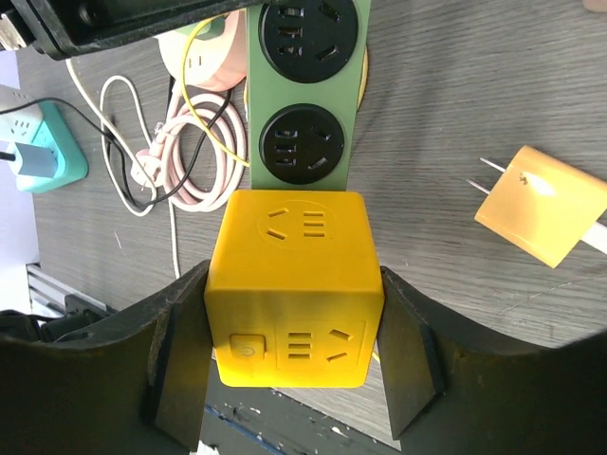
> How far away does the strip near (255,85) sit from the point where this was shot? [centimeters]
About 14.9cm.
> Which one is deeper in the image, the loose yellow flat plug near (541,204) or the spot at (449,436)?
The loose yellow flat plug near (541,204).
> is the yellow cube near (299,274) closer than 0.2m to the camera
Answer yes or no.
Yes.
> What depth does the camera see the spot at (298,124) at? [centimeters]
About 15.3cm.
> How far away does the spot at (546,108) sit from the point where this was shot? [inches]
About 7.1in.
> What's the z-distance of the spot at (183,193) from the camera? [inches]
About 14.0in.
